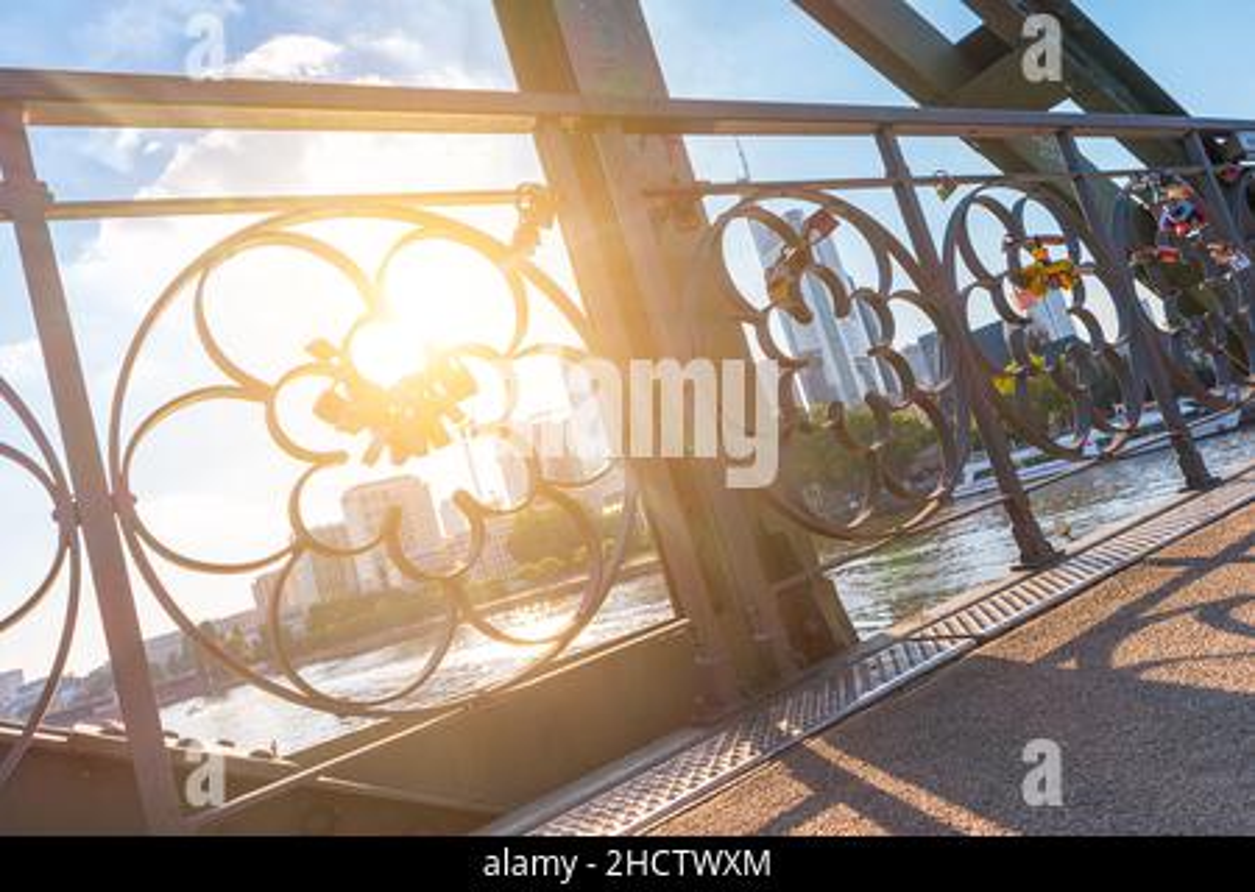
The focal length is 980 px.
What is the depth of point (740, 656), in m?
1.932
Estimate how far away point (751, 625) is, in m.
1.908
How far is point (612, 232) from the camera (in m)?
2.084
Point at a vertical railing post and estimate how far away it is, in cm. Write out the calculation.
Position in the image: (966, 358)
Edge pixels: (882, 129), (1038, 564)
Span in the image = sqrt((1038 - 882)**2 + (564 - 129)**2) = 462 px
True span ~ 107.0 cm
Distance from the camera = focal length * true span / span in the image = 980 * 107.0 / 462 = 227.0 cm
